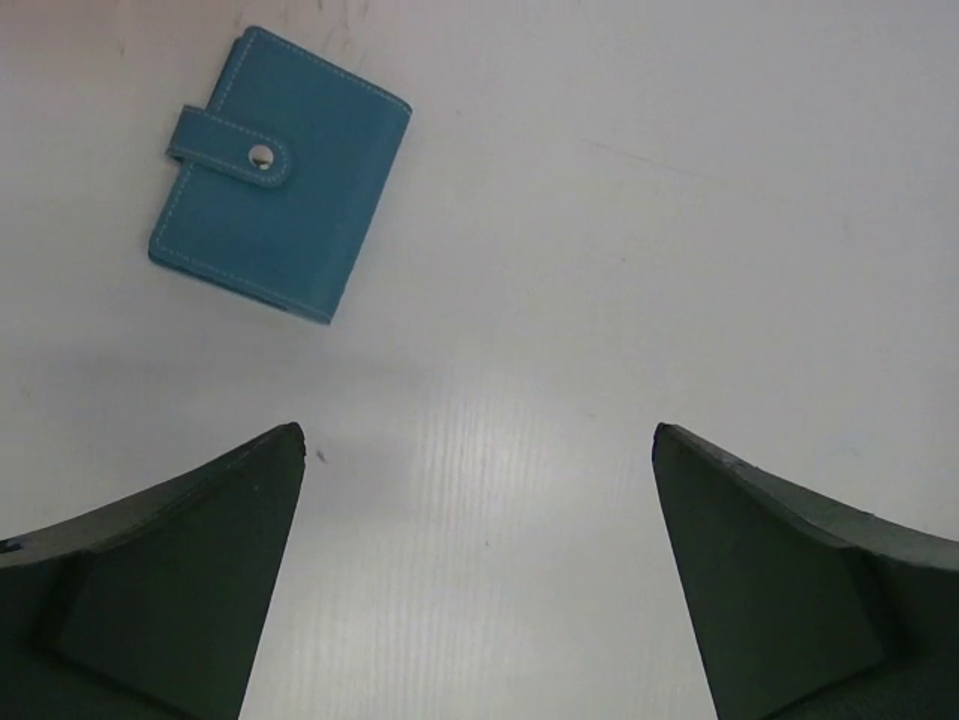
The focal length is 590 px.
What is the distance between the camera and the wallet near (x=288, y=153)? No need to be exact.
Around 0.24 m.
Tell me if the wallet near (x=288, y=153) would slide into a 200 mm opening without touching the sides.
Yes.
